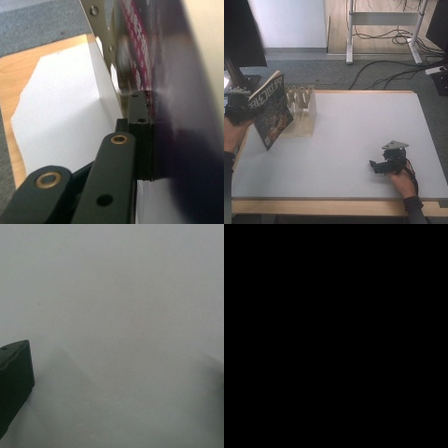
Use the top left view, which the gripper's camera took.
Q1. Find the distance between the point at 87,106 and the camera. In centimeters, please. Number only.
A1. 33.6

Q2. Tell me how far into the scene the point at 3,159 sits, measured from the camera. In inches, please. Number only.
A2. 40.8

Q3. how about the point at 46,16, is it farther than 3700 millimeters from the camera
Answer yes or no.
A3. no

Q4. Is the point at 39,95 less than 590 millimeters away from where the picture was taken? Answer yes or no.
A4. yes

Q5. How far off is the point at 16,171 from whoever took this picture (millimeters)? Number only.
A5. 301

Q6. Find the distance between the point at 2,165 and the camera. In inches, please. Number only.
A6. 40.3

